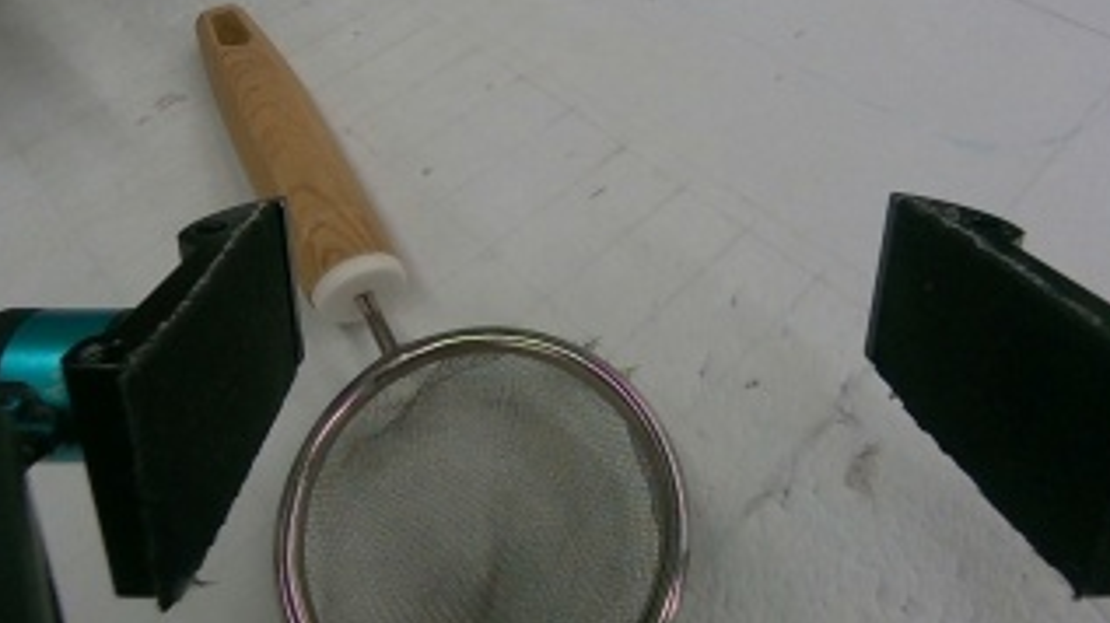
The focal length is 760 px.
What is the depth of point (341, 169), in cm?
17.6
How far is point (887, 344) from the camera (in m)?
0.098
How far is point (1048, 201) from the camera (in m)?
0.181
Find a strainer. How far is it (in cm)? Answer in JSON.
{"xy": [484, 495], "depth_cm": 14.4}
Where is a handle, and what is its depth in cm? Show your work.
Location: (288, 152)
Endpoints: (249, 181), (333, 139)
Size in pixels = sqrt((333 - 249)^2 + (181 - 139)^2) = 94 px
Real size: about 2.2 cm
Distance = focal length * real size / size in pixels = 760 * 2.2 / 94 = 17.8 cm
